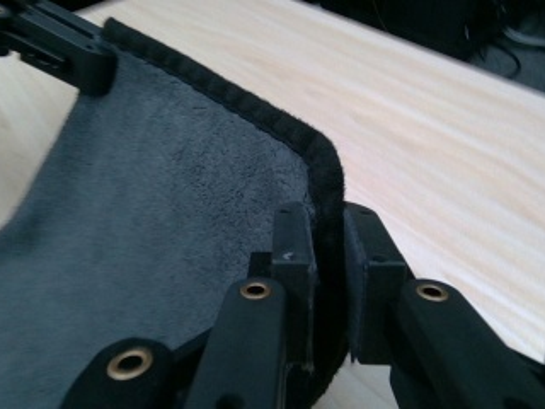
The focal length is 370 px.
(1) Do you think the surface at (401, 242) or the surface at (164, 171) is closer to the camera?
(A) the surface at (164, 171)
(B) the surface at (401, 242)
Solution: (A) the surface at (164, 171)
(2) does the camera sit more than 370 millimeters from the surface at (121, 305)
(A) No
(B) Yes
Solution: (A) No
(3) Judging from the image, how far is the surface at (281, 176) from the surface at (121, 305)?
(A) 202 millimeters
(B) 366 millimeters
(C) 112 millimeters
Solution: (C) 112 millimeters
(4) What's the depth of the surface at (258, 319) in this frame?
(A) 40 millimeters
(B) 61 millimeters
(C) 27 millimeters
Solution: (B) 61 millimeters
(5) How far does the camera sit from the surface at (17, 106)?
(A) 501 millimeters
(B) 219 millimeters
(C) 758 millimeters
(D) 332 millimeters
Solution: (D) 332 millimeters
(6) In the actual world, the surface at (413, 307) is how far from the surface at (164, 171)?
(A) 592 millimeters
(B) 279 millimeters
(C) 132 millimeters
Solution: (C) 132 millimeters
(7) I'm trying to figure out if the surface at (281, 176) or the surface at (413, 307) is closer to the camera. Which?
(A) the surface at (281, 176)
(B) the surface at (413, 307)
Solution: (B) the surface at (413, 307)
